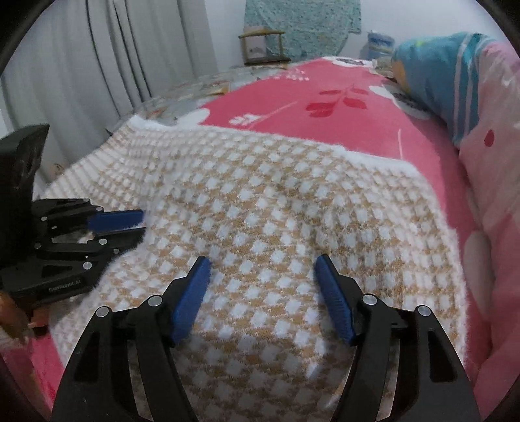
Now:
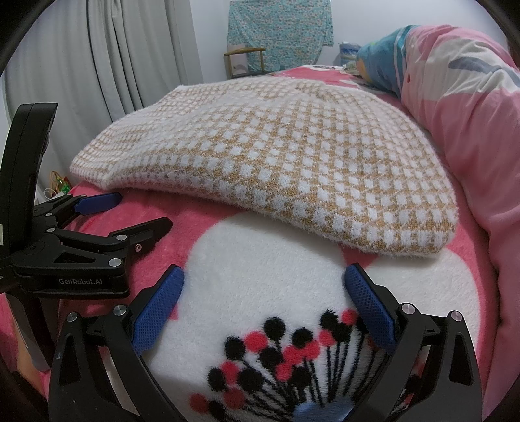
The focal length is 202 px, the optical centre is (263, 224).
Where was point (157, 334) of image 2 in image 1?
on the gripper
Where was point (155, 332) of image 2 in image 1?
on the gripper
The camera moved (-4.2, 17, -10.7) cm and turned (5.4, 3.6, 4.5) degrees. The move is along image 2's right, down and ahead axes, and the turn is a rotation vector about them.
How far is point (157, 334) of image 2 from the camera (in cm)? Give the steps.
Match in image 1: it moves with the camera, so can't triangulate
Depth ≈ 7.5 cm
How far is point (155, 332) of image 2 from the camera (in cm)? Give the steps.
Match in image 1: it moves with the camera, so can't triangulate
Depth ≈ 7.4 cm
